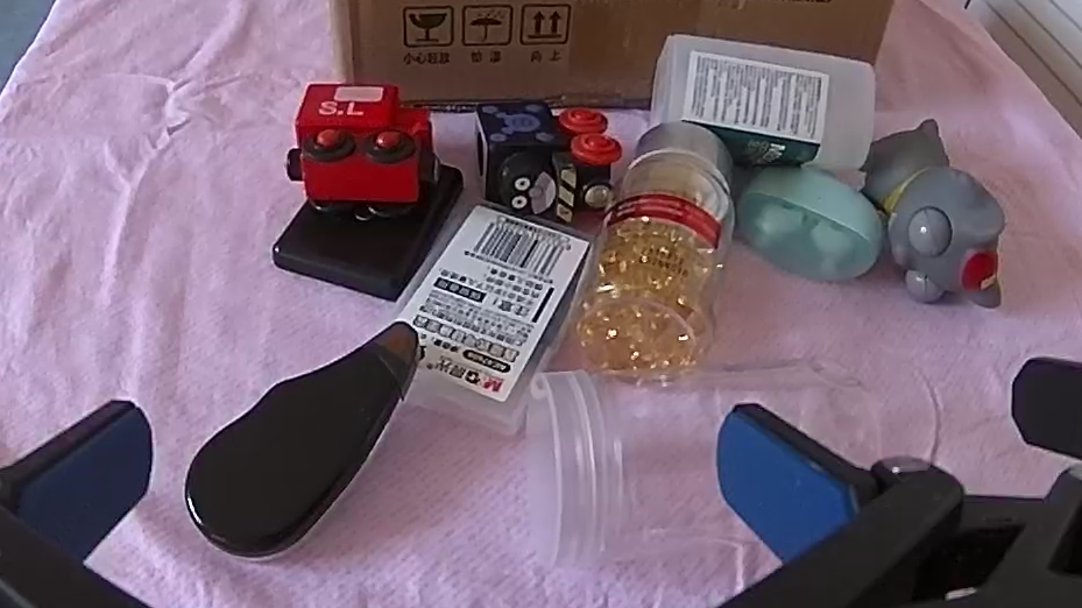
From the camera's own point of view, is the grey toy at (942,221) toward its right or left?
1. right
2. left
-> 1. right
Mirror the photo across its vertical centre line. From the white bottle at (778,97), which way is the grey toy at (942,221) now, left or right?
1. left
2. right
-> 1. left
